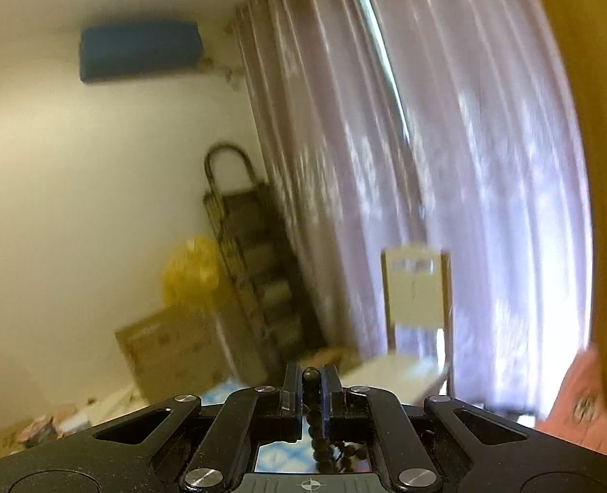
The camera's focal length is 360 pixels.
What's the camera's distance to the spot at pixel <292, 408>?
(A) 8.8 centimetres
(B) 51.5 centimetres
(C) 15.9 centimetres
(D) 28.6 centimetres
A
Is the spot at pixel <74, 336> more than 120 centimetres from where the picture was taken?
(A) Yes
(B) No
A
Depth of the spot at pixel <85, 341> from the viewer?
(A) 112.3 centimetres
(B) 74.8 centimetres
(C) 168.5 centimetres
C
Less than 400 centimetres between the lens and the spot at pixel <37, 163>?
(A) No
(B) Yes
B
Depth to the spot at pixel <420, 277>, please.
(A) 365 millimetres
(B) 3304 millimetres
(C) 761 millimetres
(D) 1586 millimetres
D
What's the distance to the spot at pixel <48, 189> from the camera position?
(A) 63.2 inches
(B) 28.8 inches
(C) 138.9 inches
A
